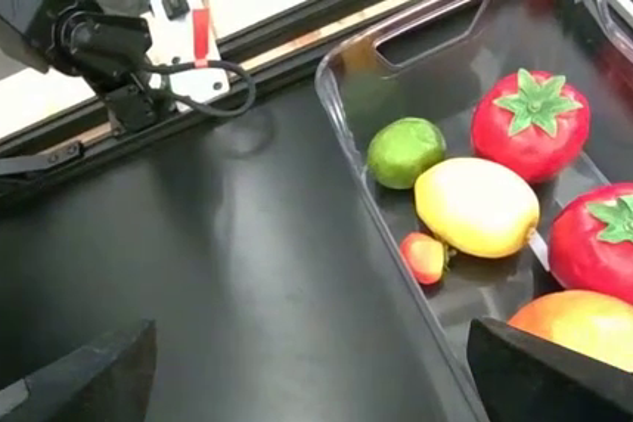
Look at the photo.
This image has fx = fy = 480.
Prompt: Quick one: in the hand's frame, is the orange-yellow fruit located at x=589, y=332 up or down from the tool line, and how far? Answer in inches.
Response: 2 in down

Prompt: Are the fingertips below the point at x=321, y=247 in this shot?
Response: yes

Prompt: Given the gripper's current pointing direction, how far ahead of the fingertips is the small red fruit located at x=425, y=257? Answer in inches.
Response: 7 in

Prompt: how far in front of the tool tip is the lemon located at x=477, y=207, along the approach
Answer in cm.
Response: 18 cm

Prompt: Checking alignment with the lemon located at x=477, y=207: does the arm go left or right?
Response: right

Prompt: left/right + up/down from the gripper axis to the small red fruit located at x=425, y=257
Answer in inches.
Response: 3 in to the right, 2 in down

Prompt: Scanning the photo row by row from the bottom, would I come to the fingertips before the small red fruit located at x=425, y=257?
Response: yes

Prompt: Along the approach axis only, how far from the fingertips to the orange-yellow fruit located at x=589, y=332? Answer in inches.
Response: 4 in

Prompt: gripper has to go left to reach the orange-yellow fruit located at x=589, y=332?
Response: no

